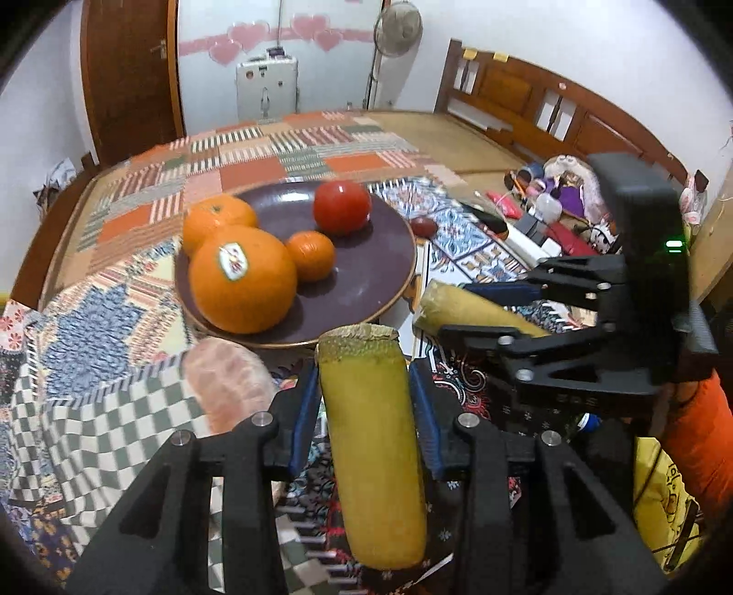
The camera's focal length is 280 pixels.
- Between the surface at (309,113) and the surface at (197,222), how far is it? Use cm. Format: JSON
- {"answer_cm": 124.4}
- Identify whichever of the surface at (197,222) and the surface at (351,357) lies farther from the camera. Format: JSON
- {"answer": "surface at (197,222)"}
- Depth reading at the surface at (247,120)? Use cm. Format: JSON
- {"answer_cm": 134.6}
